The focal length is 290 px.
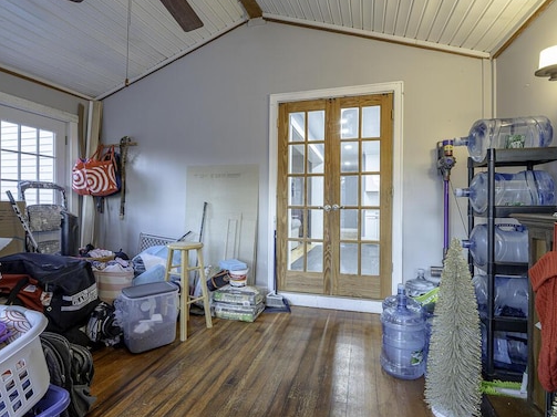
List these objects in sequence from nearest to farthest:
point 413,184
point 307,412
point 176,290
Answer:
1. point 307,412
2. point 176,290
3. point 413,184

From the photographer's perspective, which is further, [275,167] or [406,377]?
[275,167]

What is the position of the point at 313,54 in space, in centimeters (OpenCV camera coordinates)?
(38, -162, 304)

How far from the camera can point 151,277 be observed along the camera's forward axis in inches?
107

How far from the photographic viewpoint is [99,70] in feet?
11.2

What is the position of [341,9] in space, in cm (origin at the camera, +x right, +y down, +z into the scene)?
(57, -181, 261)

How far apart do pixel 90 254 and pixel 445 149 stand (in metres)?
3.69

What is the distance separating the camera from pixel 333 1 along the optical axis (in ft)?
8.33

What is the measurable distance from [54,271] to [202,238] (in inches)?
60.6

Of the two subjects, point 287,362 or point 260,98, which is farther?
point 260,98

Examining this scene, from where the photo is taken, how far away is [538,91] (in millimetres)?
1922

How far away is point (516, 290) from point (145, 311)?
2.42 metres

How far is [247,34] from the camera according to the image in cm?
327

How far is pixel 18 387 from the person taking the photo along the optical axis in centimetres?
97

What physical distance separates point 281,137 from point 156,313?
2.06 m

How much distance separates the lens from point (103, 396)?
5.40ft

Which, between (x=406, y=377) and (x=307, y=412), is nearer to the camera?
(x=307, y=412)

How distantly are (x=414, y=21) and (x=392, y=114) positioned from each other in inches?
30.4

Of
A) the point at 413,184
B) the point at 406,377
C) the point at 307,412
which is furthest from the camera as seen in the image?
the point at 413,184

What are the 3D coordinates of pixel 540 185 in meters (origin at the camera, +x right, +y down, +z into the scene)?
(1.50, -0.13, 1.65)

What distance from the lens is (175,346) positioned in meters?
2.22

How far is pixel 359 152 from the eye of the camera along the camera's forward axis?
292cm

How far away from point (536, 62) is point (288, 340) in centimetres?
267
